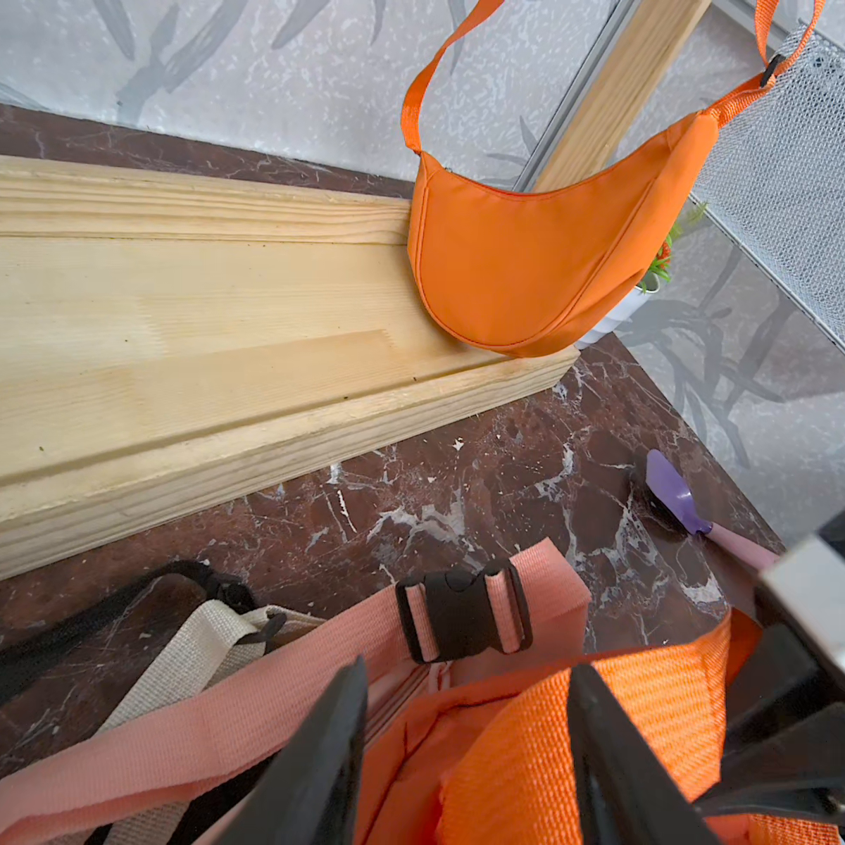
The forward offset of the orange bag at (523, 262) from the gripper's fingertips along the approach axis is 38 cm.
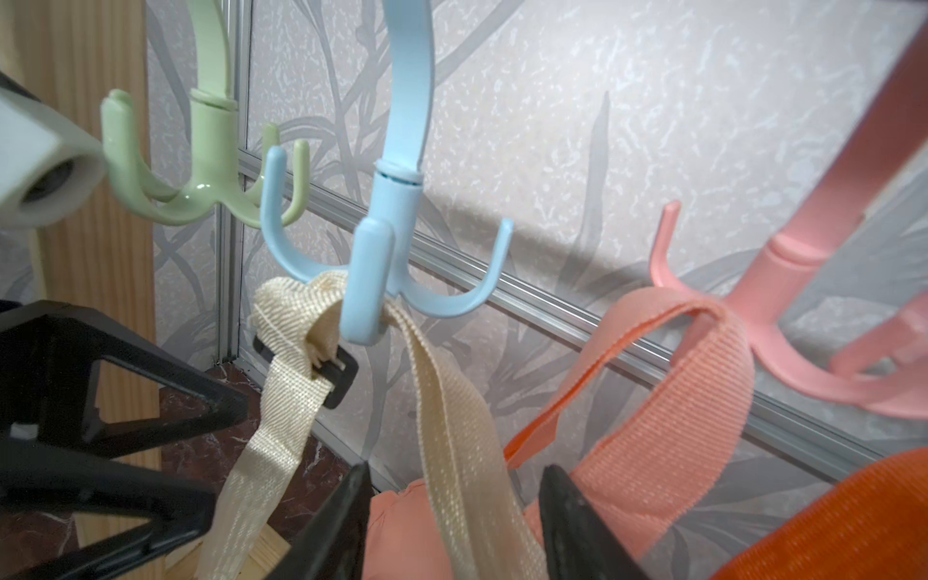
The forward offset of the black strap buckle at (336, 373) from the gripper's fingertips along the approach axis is 3 cm.
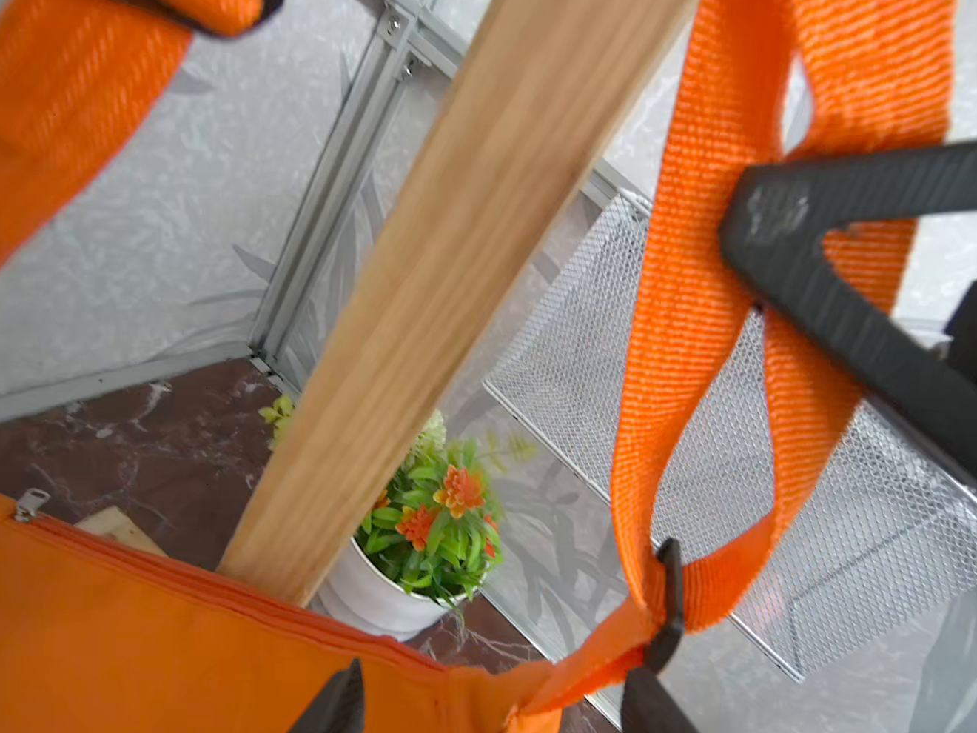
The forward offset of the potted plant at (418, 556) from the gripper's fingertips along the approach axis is 19 cm.
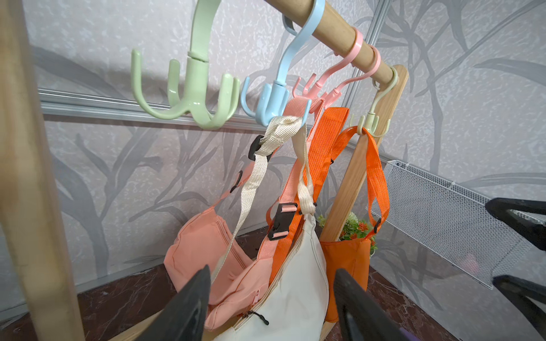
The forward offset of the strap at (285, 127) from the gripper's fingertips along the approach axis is 13 cm.
